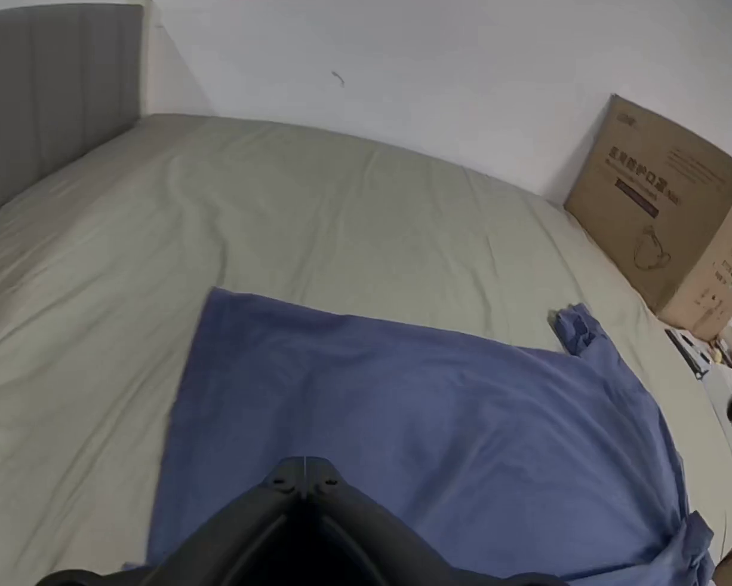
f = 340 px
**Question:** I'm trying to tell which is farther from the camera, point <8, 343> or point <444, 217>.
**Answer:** Point <444, 217>.

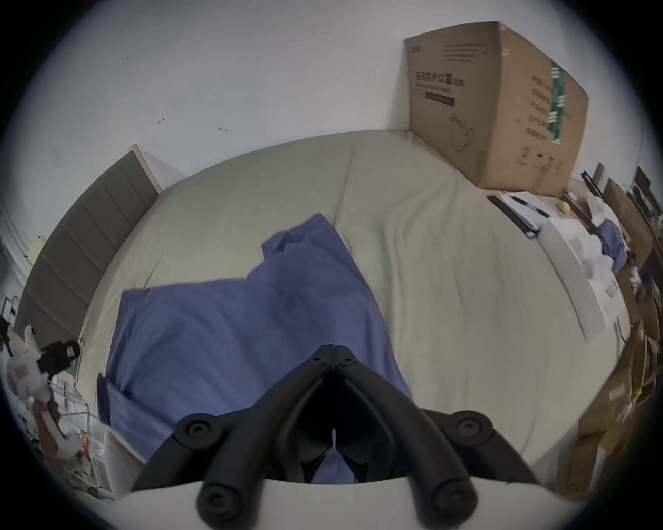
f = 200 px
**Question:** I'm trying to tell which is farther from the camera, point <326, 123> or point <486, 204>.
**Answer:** Point <326, 123>.

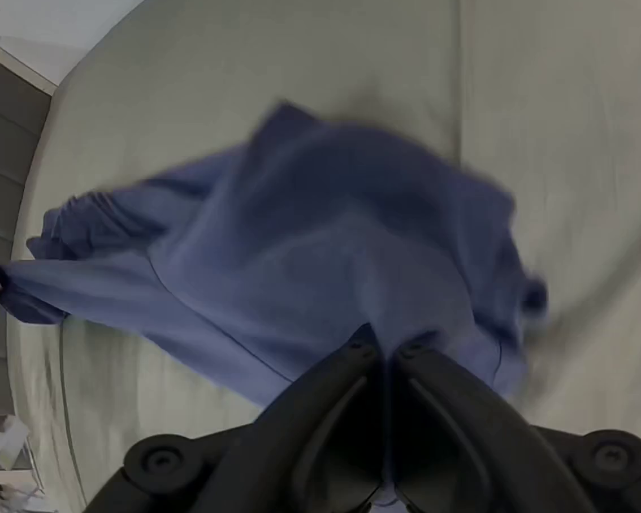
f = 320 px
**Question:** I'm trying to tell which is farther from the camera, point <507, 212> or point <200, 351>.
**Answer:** Point <200, 351>.

